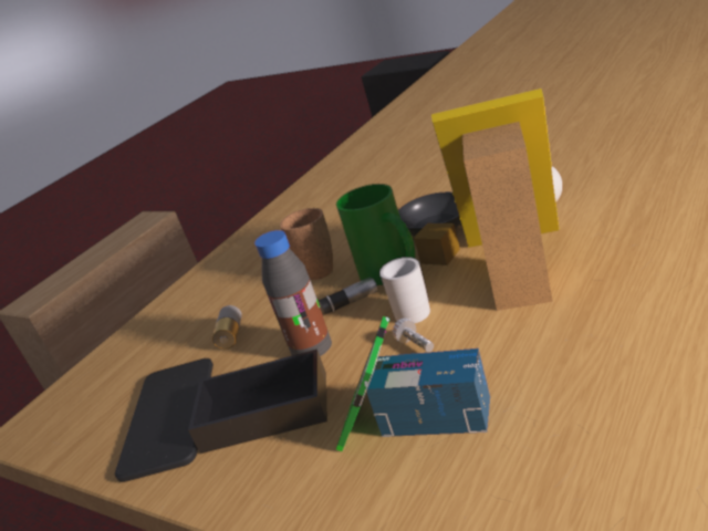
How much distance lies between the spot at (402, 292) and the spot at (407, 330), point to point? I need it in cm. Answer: 4.0
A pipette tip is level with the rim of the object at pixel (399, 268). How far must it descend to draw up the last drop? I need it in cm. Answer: 5.1
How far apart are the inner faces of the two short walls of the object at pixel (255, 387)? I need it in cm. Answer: 11.1
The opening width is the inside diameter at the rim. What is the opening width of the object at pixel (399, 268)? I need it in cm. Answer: 3.4
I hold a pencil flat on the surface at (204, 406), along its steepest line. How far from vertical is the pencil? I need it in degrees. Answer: 1
